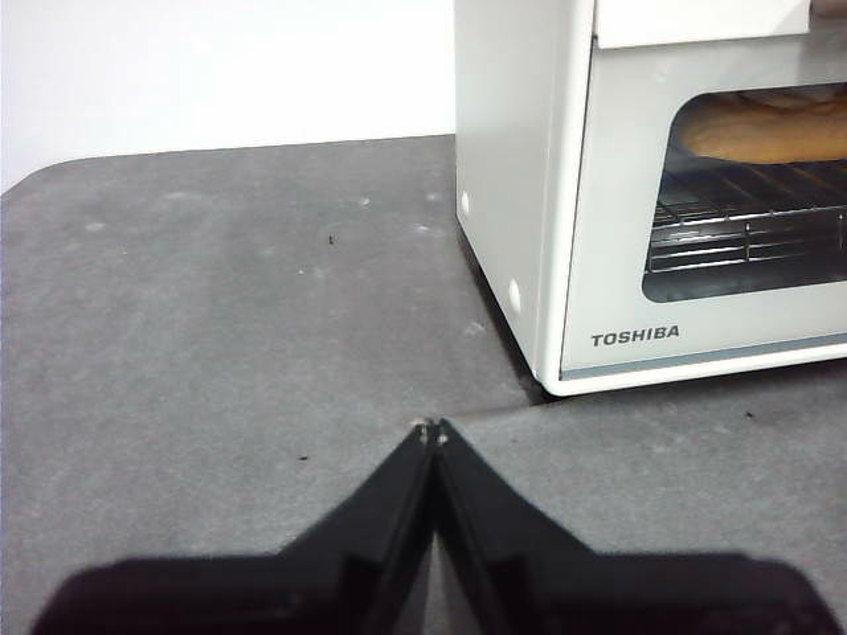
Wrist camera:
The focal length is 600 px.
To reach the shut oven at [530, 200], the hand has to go right.
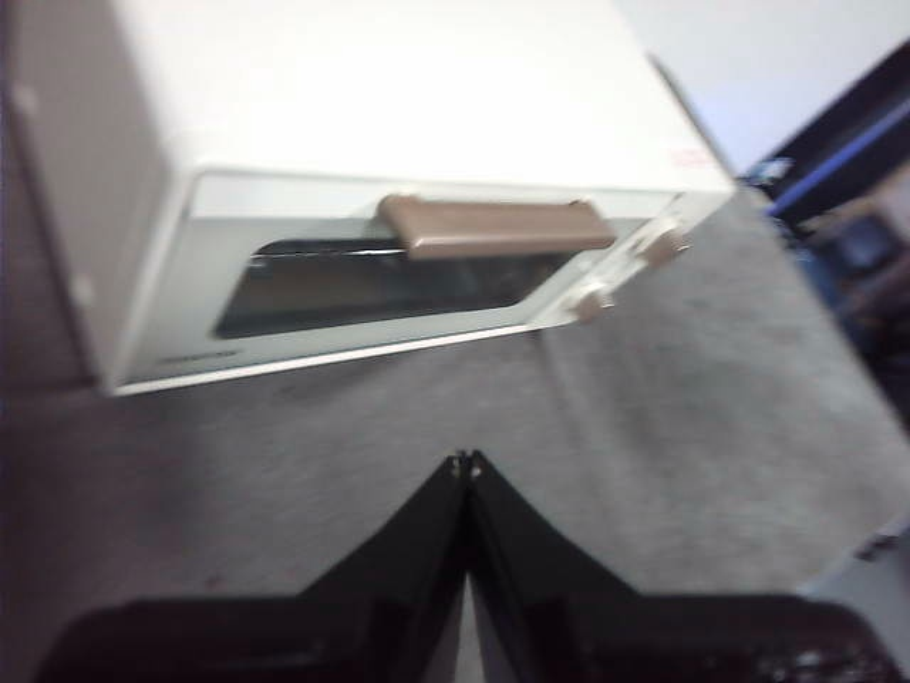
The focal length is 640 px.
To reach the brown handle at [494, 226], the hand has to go right.
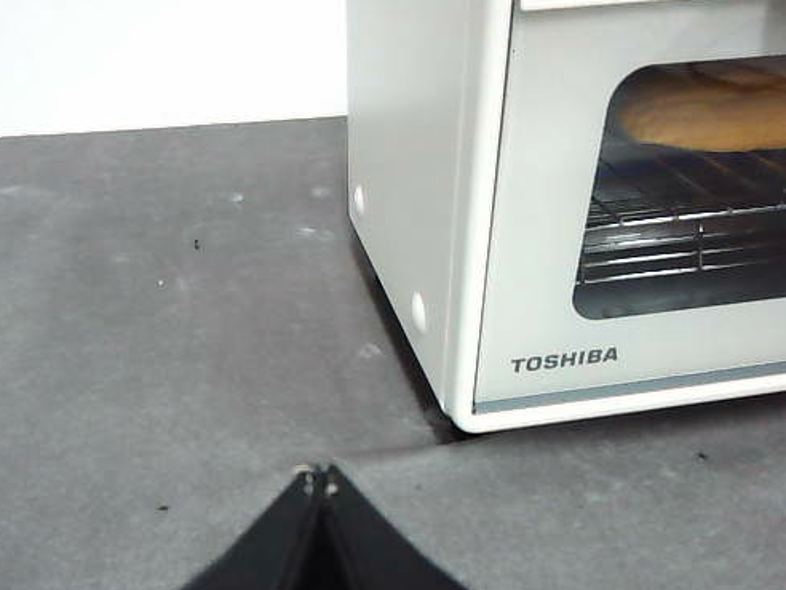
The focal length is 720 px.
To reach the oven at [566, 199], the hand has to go right.
